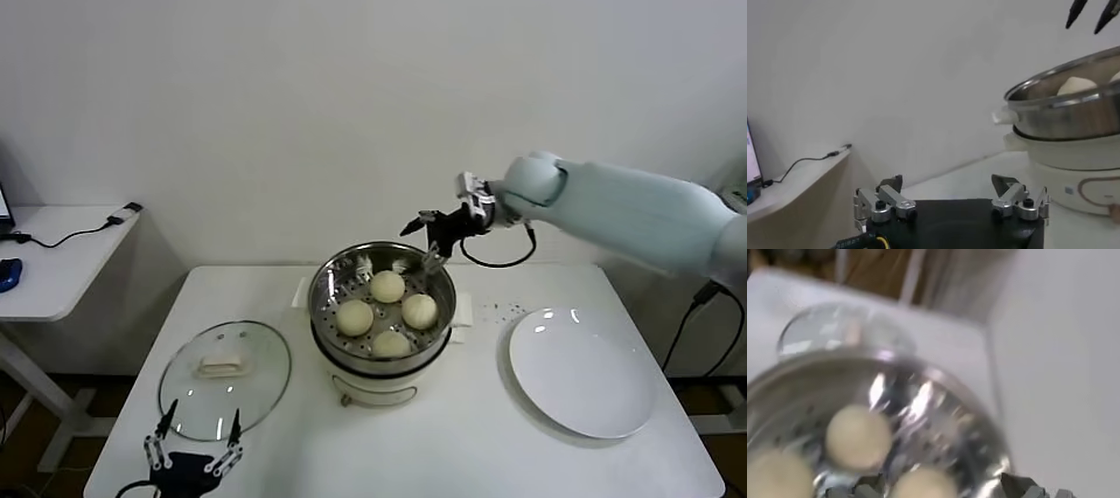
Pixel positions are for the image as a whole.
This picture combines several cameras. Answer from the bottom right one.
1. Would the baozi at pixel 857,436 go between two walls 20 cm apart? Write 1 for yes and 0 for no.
1
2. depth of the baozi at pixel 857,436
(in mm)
332 mm.
